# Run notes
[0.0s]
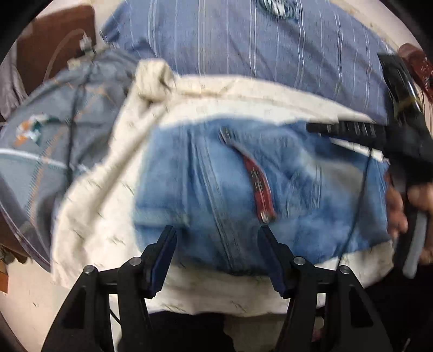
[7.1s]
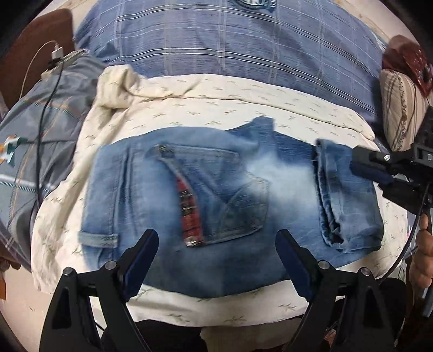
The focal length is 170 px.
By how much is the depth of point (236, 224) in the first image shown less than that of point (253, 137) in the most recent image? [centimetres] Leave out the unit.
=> 8.5
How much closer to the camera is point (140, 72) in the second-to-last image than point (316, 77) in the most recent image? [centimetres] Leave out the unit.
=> 8.4
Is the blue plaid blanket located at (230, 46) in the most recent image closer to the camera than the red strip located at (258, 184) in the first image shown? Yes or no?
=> no
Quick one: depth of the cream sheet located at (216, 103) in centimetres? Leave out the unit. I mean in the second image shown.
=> 32.9
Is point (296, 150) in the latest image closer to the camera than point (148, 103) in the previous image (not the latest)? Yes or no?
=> yes
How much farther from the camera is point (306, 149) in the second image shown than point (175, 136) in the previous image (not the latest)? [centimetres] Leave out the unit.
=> 6.2
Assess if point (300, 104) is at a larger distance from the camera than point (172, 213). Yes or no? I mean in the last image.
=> yes
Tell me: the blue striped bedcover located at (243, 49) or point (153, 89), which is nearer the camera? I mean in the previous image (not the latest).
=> point (153, 89)
